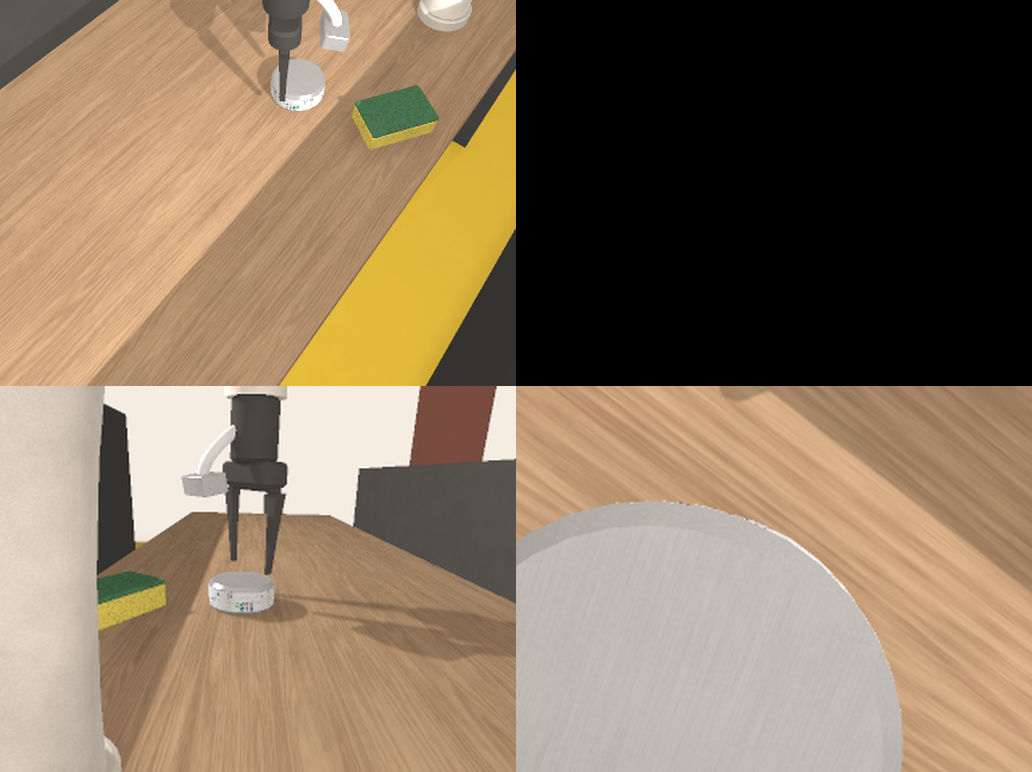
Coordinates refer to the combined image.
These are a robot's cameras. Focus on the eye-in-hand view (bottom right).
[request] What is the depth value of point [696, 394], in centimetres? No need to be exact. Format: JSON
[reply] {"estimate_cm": 14}
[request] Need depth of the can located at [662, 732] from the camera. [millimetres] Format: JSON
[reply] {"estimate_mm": 107}
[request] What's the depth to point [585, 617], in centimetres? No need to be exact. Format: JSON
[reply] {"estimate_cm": 11}
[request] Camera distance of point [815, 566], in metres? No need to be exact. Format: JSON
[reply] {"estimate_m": 0.11}
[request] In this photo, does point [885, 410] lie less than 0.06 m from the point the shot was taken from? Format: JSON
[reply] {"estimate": false}
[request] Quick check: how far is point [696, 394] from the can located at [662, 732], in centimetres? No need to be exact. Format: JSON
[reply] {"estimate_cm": 7}
